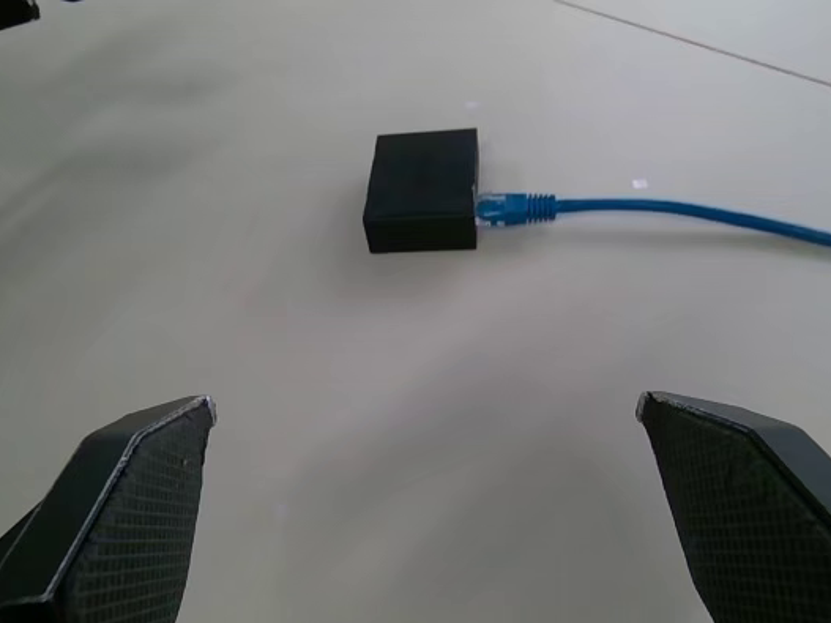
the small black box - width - 4.0 centimeters
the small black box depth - 23.2 centimeters
